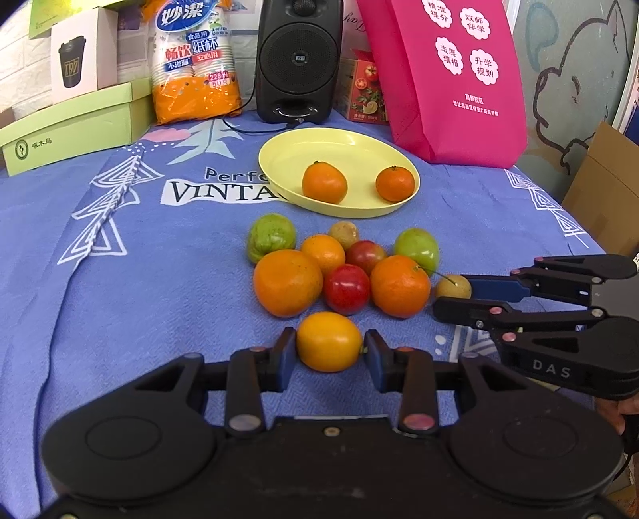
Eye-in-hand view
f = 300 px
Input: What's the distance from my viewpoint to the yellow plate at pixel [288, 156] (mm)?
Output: 342 millimetres
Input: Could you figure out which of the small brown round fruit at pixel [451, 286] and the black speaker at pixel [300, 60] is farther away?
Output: the black speaker
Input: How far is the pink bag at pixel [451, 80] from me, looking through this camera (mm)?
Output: 380 millimetres
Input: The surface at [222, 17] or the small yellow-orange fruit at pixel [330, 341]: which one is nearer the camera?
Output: the small yellow-orange fruit at pixel [330, 341]
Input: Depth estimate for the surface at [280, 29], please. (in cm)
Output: 32.9 centimetres
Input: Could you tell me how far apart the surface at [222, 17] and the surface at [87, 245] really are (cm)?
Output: 41.8 centimetres
